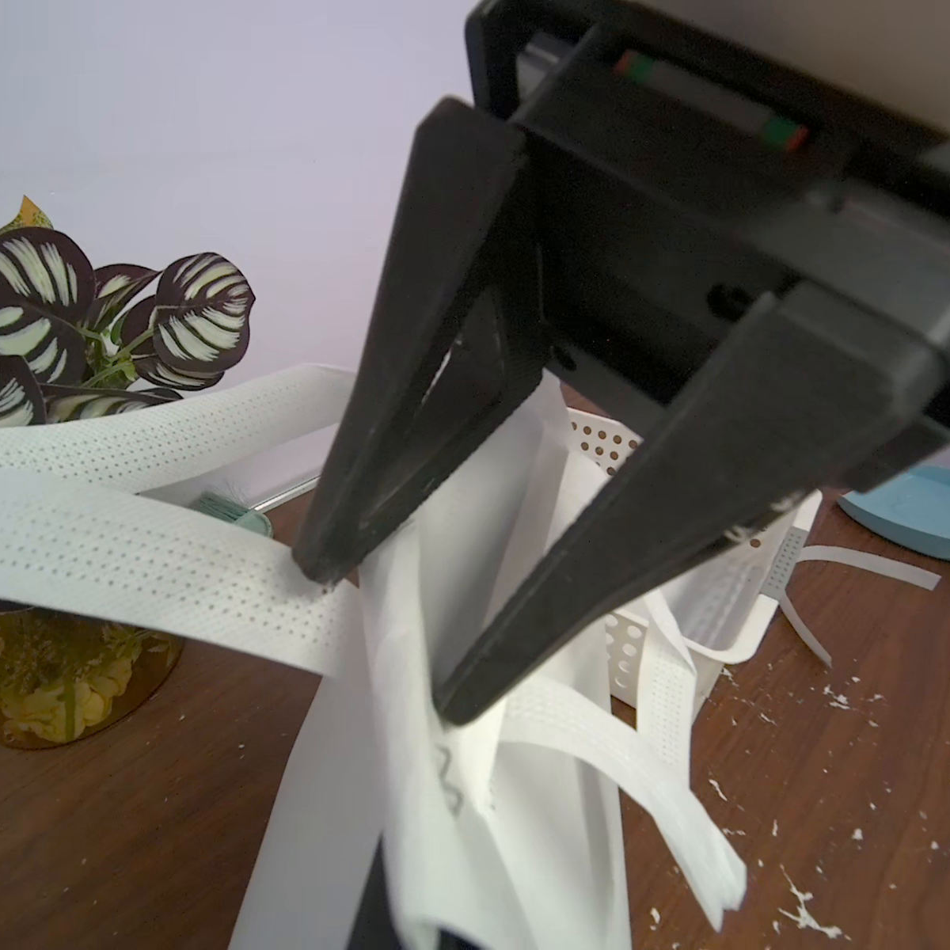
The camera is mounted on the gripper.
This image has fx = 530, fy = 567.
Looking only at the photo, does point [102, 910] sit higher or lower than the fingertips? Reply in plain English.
Point [102, 910] is lower in the photo.

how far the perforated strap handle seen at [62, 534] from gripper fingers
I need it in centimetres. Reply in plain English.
Distance from the claw tips to the perforated strap handle seen at [62, 534] is estimated at 8.1 centimetres.

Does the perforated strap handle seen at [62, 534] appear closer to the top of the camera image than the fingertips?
Yes.

